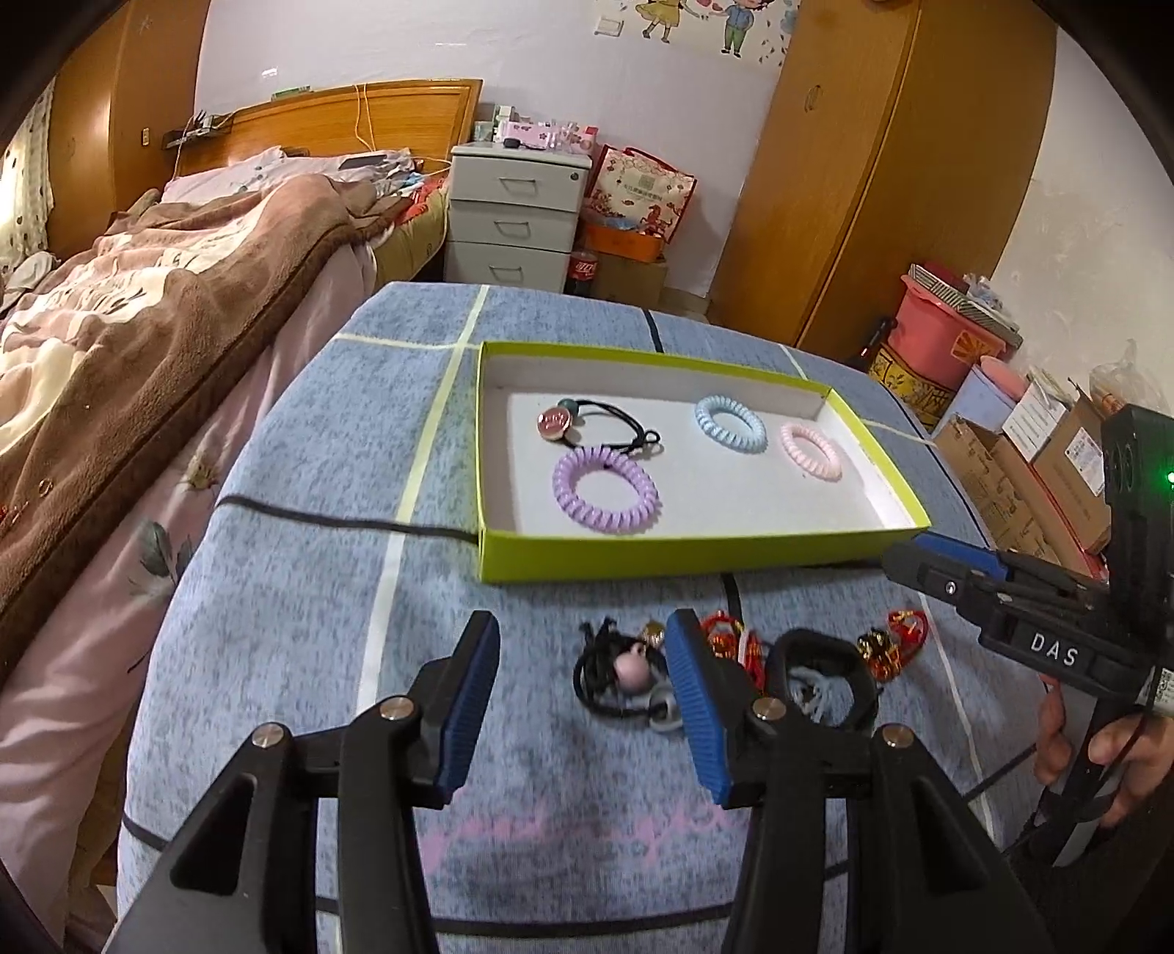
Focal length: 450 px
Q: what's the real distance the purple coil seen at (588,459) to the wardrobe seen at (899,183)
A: approx. 114.3 cm
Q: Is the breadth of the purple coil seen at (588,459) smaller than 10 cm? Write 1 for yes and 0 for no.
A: 1
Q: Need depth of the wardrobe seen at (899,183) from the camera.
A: approx. 66.1 cm
